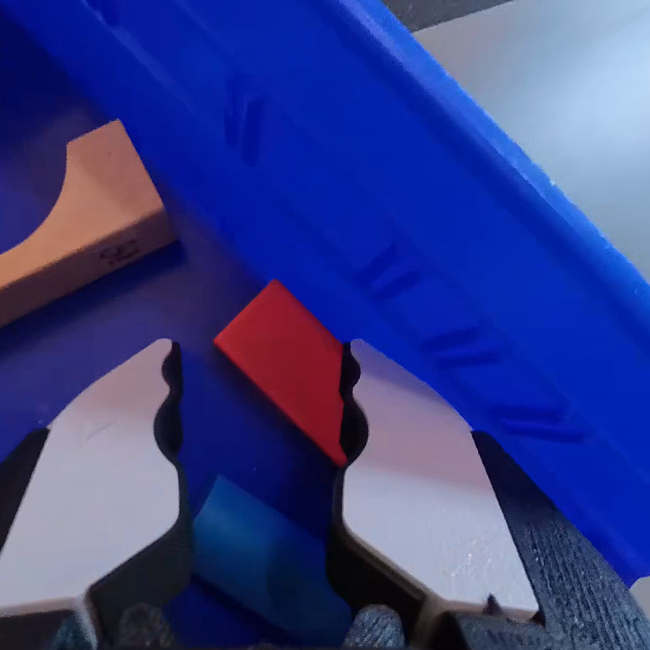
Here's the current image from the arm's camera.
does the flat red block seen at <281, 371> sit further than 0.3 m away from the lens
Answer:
No.
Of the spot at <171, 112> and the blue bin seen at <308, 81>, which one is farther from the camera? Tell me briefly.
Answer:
Farther: the spot at <171, 112>
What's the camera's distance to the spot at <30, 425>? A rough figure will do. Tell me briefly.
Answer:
Maybe 0.14 m.
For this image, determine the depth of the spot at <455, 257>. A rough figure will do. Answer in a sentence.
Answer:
The camera is 0.09 m from the spot at <455, 257>.
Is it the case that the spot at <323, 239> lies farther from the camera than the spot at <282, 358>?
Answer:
No.
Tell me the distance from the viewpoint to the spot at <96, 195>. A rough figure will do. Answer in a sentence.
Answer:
It's about 0.13 m away.
